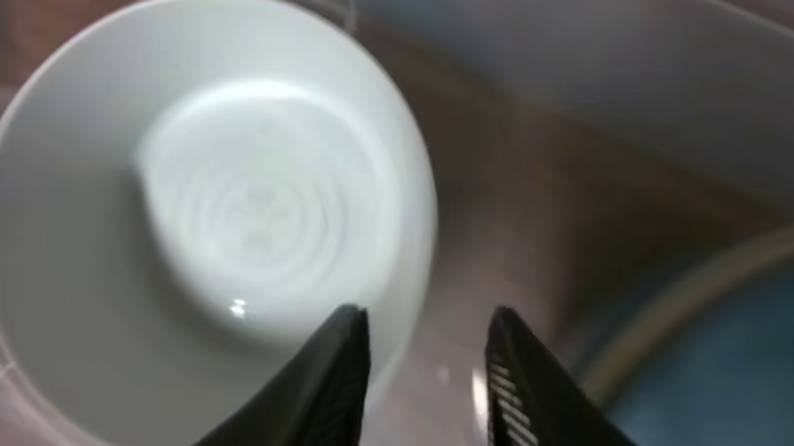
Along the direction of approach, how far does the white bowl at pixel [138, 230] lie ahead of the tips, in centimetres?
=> About 7.5 centimetres.
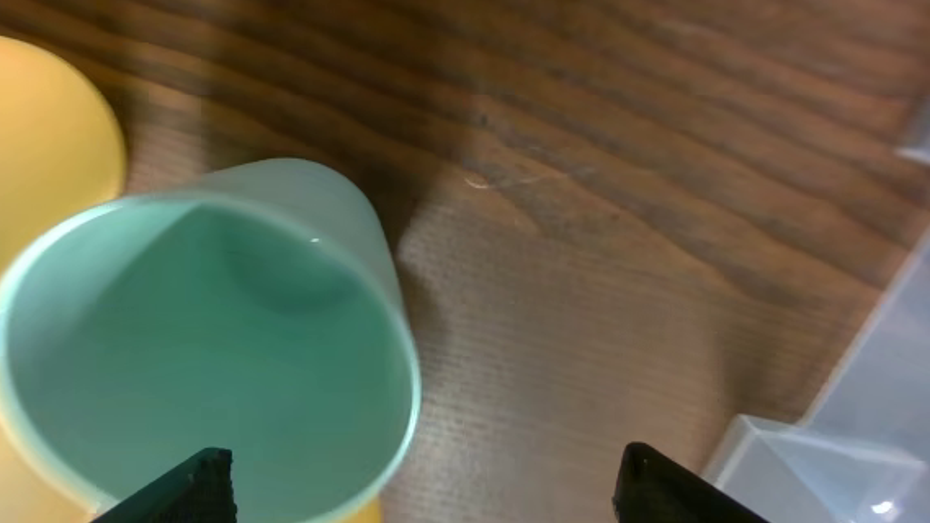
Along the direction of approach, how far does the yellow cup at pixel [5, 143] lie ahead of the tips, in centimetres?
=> About 3.4 centimetres.
